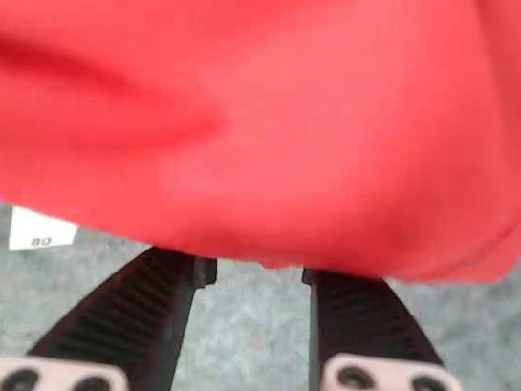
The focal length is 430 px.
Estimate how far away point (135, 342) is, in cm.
8.3
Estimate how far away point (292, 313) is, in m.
0.16
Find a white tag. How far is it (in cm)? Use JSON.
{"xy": [39, 230], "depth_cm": 14.9}
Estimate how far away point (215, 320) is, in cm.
16.7
